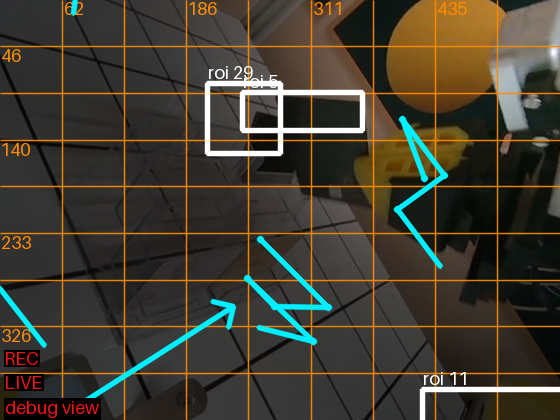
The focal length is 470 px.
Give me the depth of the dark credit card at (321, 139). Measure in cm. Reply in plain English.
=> Estimated at 29.9 cm.
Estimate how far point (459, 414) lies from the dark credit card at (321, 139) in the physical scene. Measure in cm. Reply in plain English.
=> Estimated: 50.1 cm.
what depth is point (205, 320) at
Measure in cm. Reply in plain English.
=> It's roughly 35.0 cm from the lens.
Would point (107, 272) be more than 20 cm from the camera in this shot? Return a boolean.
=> True
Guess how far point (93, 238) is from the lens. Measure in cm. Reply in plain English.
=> I'd say 30.9 cm.
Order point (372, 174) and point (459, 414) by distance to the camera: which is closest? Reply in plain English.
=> Point (372, 174), it seems.
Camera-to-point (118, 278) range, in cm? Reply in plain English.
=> Approximately 30.4 cm.
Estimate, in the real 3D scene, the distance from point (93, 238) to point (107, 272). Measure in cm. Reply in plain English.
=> Roughly 2.6 cm in a straight line.
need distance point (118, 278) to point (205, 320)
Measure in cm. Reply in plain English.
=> Approximately 7.8 cm.
